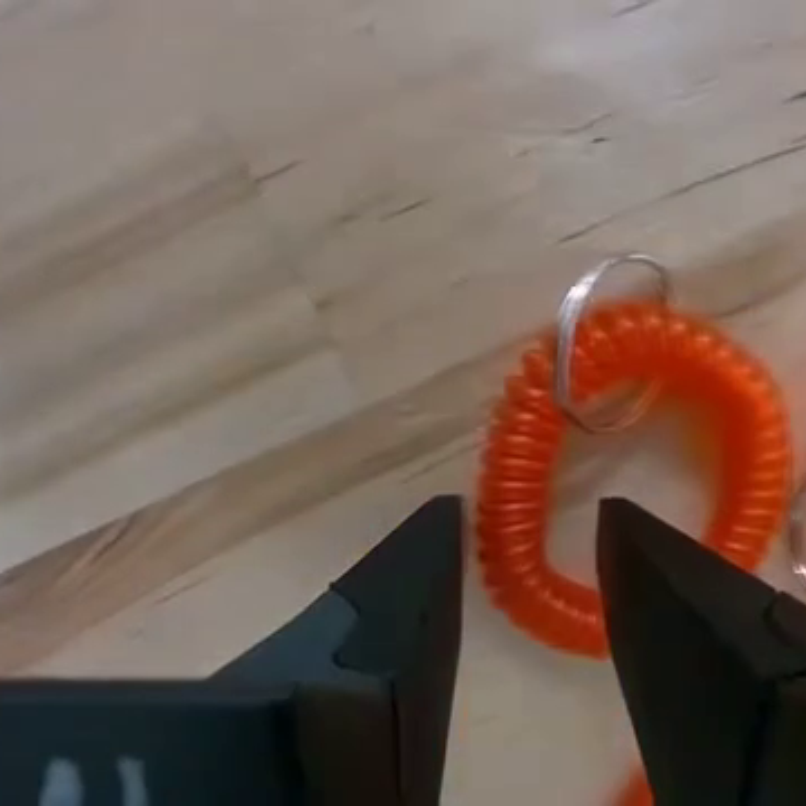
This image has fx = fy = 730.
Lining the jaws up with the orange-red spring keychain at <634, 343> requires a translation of 1.2cm right and 3.0cm up.
